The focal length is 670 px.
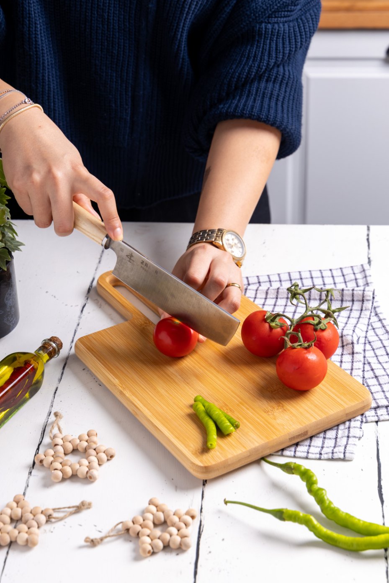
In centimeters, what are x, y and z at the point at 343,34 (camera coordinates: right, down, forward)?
(47, -81, 209)

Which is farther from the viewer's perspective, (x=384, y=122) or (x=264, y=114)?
(x=384, y=122)

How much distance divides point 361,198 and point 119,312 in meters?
1.41

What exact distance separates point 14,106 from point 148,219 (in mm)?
611

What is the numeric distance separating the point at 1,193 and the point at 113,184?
1.73 feet

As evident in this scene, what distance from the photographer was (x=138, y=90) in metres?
1.40

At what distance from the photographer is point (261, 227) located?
1.43 meters

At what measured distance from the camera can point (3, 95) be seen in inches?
43.0

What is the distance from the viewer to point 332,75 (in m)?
2.16

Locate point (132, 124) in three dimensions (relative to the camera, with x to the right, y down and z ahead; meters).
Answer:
(-0.14, -0.36, 1.45)

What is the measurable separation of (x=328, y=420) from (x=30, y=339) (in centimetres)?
51

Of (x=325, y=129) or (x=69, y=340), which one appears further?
(x=325, y=129)

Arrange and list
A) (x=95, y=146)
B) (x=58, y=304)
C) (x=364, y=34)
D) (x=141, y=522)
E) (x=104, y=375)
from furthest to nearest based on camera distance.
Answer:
1. (x=364, y=34)
2. (x=95, y=146)
3. (x=58, y=304)
4. (x=104, y=375)
5. (x=141, y=522)

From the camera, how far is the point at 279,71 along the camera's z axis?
4.29 feet

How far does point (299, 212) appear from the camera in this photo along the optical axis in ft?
7.97

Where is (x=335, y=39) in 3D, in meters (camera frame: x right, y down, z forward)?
(0.45, -0.80, 2.10)

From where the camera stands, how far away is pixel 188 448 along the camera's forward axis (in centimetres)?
88

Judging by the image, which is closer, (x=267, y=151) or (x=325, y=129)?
(x=267, y=151)

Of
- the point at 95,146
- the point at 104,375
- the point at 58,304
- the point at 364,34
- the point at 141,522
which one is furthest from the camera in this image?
the point at 364,34

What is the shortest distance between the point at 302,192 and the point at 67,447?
5.51ft

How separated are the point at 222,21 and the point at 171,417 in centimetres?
81

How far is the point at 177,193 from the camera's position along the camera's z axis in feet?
5.21

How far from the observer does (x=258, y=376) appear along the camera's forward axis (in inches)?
39.4
